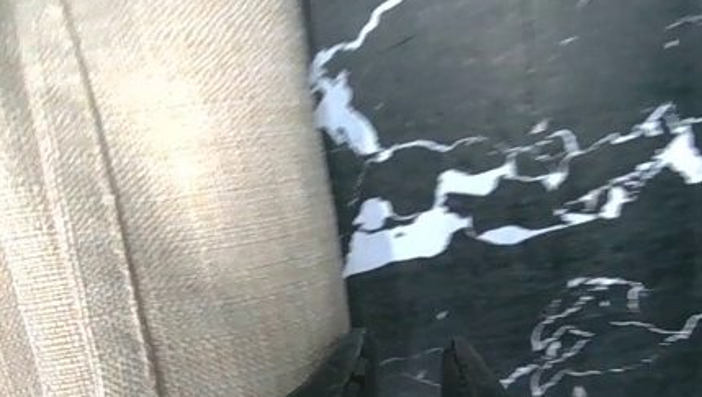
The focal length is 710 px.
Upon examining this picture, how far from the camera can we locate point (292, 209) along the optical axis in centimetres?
14.0

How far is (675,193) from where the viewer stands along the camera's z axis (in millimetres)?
170

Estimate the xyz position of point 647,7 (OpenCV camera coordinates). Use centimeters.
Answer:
(6.8, -4.4, 16.1)

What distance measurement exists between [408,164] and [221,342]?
60mm

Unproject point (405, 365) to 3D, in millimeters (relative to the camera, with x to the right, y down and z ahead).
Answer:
(14, 42, 175)

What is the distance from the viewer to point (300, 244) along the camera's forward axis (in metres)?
0.141

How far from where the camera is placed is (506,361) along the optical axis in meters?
0.177

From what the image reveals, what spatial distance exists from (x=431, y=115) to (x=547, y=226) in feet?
0.130

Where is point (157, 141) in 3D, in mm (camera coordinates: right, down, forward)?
(-34, -10, 131)

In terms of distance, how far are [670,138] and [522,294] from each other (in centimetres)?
5.2

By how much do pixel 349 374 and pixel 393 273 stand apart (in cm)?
5.8

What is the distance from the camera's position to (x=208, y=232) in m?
0.133

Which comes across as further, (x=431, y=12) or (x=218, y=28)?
(x=431, y=12)

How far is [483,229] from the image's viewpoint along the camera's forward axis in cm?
16.9

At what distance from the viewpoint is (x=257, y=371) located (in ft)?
0.444

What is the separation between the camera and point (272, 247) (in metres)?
0.138

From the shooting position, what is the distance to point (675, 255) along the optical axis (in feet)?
0.568

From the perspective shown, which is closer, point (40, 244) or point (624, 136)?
point (40, 244)

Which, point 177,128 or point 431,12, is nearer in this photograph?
point 177,128

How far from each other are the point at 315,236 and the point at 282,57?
3.5 centimetres
